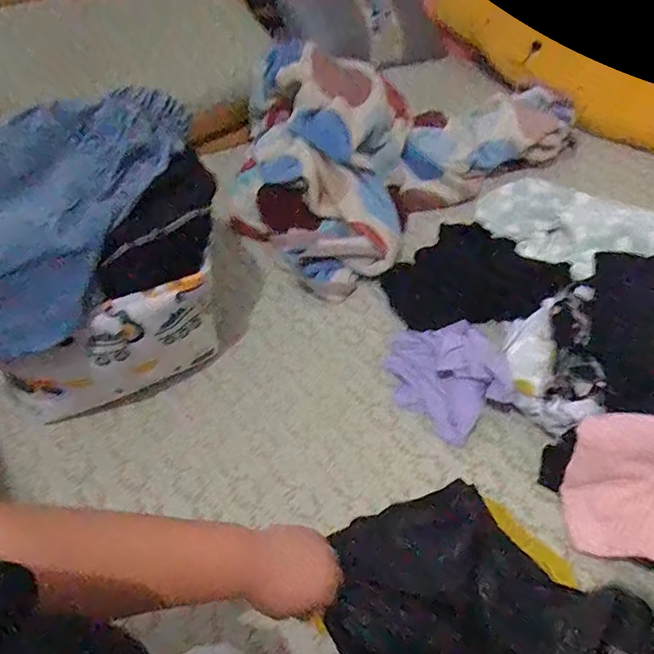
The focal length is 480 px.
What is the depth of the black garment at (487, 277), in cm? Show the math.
Opposite edges: (380, 286), (567, 264)
Real size ~ 33.8 cm
Size in pixels = sqrt((567 - 380)**2 + (286 - 264)**2) = 188 px
Distance from the camera = focal length * real size / size in pixels = 480 * 33.8 / 188 = 86.3 cm
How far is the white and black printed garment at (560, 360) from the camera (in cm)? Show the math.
Opposite edges: (545, 298), (563, 434)
Real size ~ 20.4 cm
Size in pixels = sqrt((563 - 545)**2 + (434 - 298)**2) = 137 px
Distance from the camera = focal length * real size / size in pixels = 480 * 20.4 / 137 = 71.5 cm
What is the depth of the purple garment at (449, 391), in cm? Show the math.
Opposite edges: (396, 334), (474, 427)
Real size ~ 18.9 cm
Size in pixels = sqrt((474 - 396)**2 + (427 - 334)**2) = 121 px
Distance from the camera = focal length * real size / size in pixels = 480 * 18.9 / 121 = 75.0 cm
